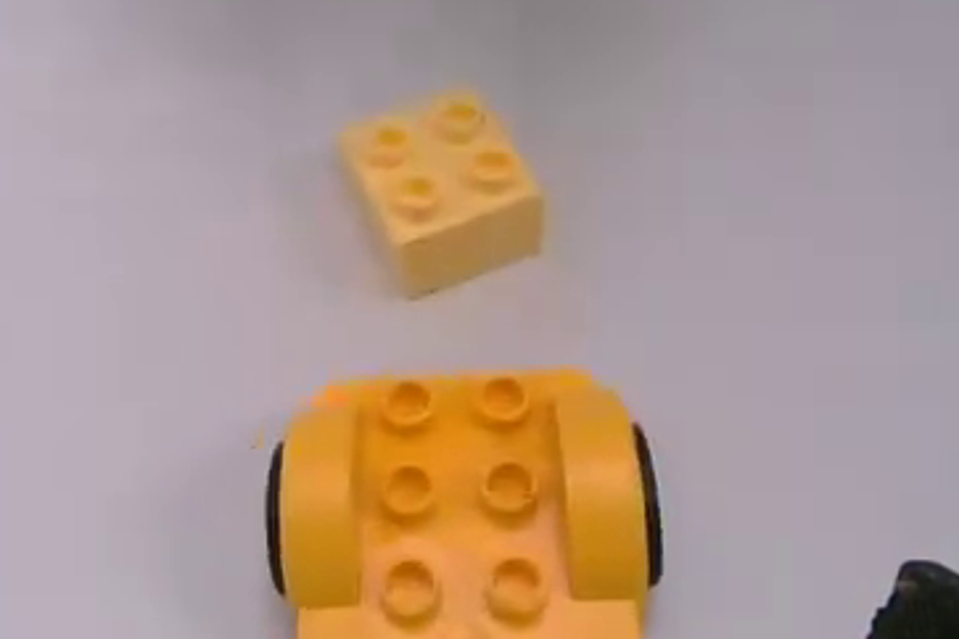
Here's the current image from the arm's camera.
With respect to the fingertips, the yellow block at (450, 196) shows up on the right side of the frame.
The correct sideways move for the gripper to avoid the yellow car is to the left.
